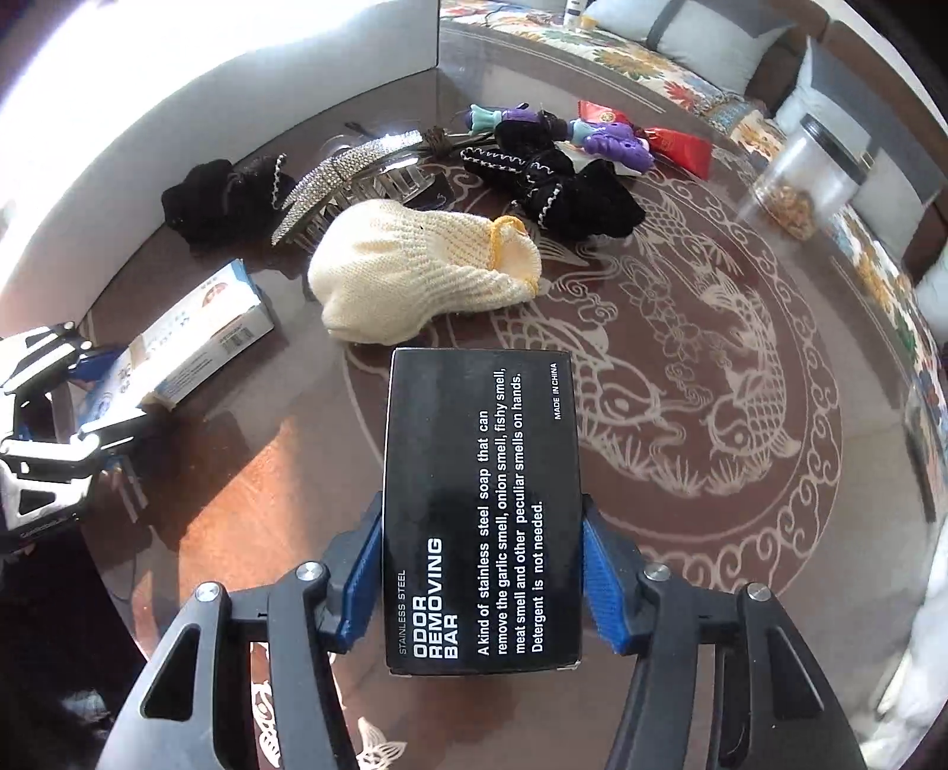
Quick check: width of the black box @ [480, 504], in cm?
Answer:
5.5 cm
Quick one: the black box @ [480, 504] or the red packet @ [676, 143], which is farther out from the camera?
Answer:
the red packet
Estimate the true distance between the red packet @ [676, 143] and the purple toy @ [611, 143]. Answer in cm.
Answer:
9.8 cm
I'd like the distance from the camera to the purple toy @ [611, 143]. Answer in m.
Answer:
0.181 m
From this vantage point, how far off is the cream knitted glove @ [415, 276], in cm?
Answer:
13.0 cm
